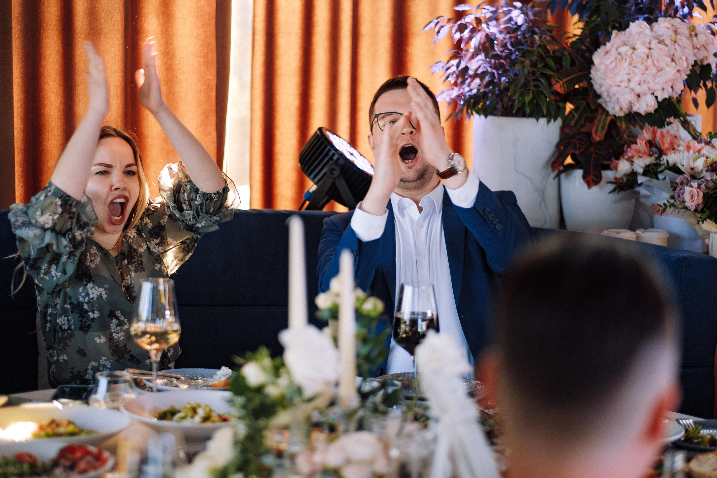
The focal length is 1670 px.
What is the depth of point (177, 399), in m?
2.766
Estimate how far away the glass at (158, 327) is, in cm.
296.6
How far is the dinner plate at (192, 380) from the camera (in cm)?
310.9
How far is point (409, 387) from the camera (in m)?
3.076
